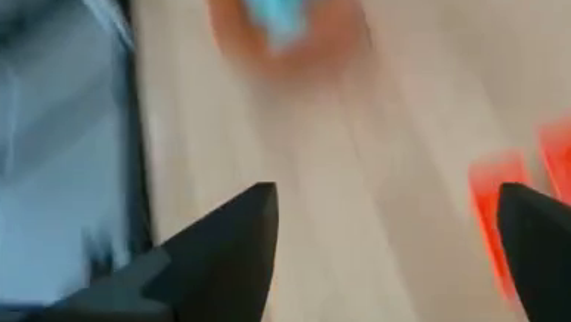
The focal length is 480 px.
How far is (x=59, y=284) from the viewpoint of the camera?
43.6 centimetres

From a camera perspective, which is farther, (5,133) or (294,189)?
(5,133)

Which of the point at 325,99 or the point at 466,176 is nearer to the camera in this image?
the point at 466,176

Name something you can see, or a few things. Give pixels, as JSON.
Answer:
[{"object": "red blocks", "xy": [564, 191]}]

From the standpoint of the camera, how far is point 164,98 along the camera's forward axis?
0.45 meters

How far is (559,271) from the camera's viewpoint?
0.08 meters

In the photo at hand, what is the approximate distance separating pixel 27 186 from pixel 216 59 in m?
0.24

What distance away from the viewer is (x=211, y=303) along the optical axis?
2.83 inches

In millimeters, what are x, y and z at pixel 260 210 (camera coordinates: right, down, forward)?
(-4, 9, 91)

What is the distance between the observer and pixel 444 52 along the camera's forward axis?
30.4 cm

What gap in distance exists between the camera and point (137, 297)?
6.3 cm

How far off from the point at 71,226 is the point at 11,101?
22.9 centimetres

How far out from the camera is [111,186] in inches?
17.33

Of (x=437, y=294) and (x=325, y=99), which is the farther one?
(x=325, y=99)

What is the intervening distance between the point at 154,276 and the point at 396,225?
0.24 meters

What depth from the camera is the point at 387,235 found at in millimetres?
289

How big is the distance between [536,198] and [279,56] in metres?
0.30

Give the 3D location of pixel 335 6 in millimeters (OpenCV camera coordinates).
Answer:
(37, -113, 342)
